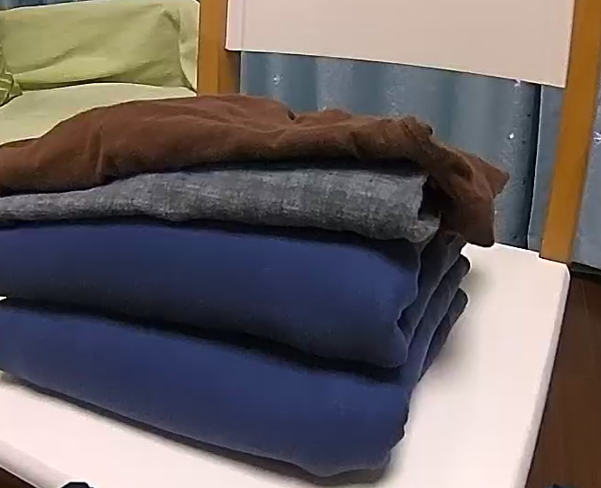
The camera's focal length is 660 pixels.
range to the point at x=591, y=426 ... 1.097 meters
the point at x=520, y=316 depth from viewpoint ... 0.406 meters
the point at x=370, y=382 distance from lens ... 0.245 meters
